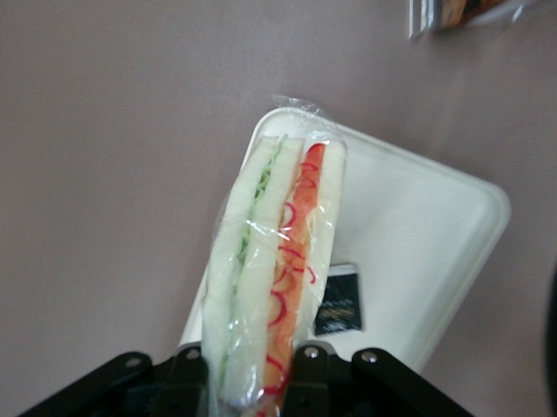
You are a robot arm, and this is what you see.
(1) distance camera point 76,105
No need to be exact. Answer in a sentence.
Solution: The camera sees point 76,105 at a depth of 13in.
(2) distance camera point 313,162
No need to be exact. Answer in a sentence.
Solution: The camera sees point 313,162 at a depth of 7in.
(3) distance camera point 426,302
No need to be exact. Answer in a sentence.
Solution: The camera sees point 426,302 at a depth of 14in.
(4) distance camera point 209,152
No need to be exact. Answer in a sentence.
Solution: The camera sees point 209,152 at a depth of 13in.
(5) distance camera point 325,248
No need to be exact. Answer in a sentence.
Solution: The camera sees point 325,248 at a depth of 6in.
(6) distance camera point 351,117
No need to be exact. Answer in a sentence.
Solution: The camera sees point 351,117 at a depth of 13in.
